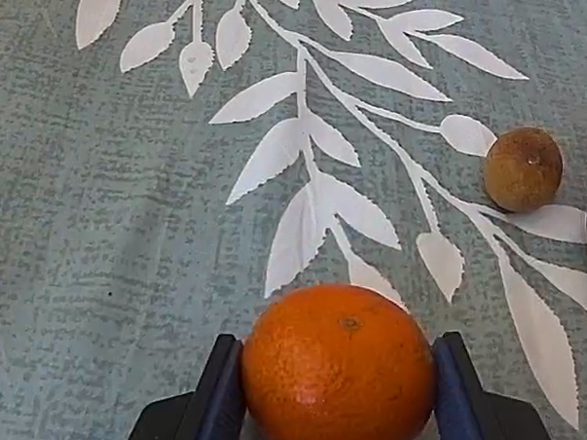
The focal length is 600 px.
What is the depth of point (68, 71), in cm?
19.2
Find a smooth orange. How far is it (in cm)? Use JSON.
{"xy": [336, 364], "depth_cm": 10.4}
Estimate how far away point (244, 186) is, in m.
0.176
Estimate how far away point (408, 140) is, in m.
0.201
